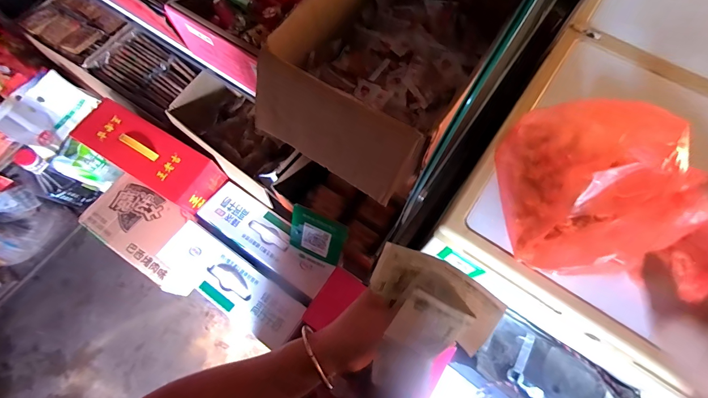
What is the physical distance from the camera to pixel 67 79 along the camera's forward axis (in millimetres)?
1070

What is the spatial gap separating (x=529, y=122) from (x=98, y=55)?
114.0 cm

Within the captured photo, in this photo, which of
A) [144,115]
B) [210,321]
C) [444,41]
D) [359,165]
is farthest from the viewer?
[210,321]

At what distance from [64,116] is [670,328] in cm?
152.0

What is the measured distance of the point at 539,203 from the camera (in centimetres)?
47.8

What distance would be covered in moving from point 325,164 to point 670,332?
37.3 cm

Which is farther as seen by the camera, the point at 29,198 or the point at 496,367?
the point at 29,198

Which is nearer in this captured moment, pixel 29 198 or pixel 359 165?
pixel 359 165

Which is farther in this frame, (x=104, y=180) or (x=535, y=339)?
(x=104, y=180)

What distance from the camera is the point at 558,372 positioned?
2.036 ft

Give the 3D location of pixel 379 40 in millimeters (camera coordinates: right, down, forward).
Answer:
(44, -272, 576)

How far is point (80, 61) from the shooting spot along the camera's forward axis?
38.61 inches

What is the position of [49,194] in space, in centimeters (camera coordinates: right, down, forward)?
(-145.7, -2.2, 160.2)

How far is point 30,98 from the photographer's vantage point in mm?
1050

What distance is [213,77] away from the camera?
0.87 metres

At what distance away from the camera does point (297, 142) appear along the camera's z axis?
1.554ft

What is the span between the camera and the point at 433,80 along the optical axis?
51.3 cm

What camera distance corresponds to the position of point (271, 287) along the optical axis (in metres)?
0.74

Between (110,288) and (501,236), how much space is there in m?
1.86

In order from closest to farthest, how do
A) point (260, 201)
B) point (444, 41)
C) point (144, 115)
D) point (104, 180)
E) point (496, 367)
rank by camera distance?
point (444, 41) < point (496, 367) < point (260, 201) < point (144, 115) < point (104, 180)

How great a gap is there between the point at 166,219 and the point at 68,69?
56.0 cm

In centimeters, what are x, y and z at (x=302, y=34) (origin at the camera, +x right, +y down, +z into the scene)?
(-7.0, -22.6, 46.1)

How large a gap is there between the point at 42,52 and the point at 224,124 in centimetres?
60.4
